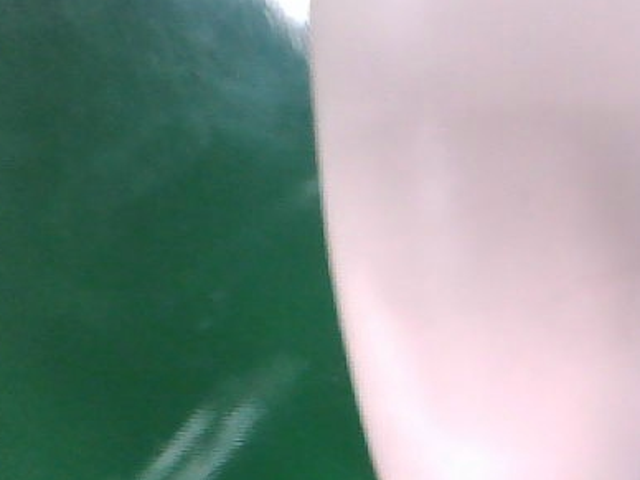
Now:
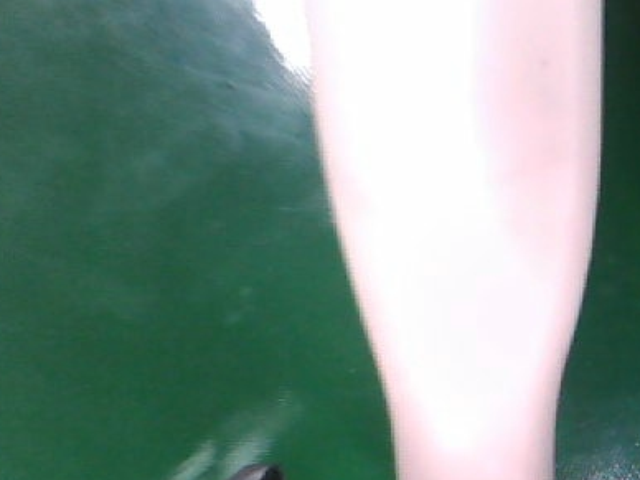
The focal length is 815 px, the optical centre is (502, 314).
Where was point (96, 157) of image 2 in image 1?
[53, 154]
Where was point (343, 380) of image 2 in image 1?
[327, 391]
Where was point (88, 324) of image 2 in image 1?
[51, 332]
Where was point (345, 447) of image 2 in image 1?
[330, 461]
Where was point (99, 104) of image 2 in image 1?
[54, 97]
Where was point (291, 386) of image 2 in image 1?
[271, 398]
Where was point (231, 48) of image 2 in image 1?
[196, 35]
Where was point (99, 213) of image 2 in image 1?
[59, 215]
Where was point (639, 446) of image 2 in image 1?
out of view
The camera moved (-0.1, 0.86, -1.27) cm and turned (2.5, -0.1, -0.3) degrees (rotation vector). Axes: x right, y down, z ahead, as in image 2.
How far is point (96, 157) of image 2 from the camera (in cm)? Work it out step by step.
Same point in image 1: (53, 154)
Lens distortion: small
With the camera's turn undone = (53, 154) rotated by (-2.5, 0.1, 0.3) degrees = (59, 188)
Parallax in x = 59 − 96 = -37 px
Pixels from centre = 59 − 502 = -443 px
Depth = (focal length × move right − pixels from centre × move ahead) / parallax = (815 × (-0.1) − (-443) × (-1.27)) / (-37) = (-81.5 − 562.61) / (-37) = -644.11 / (-37) = 17.4 cm
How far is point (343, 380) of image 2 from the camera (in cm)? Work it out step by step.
Same point in image 1: (327, 391)
Lens distortion: small
With the camera's turn undone = (327, 391) rotated by (-2.5, 0.1, 0.3) degrees = (327, 426)
Parallax in y = 426 − 380 = 46 px
Pixels from centre = 426 − 314 = 112 px
Depth = (focal length × move down − pixels from centre × move ahead) / parallax = (815 × 0.86 − 112 × (-1.27)) / 46 = (700.9 − (-142.24)) / 46 = 843.14 / 46 = 18.3 cm
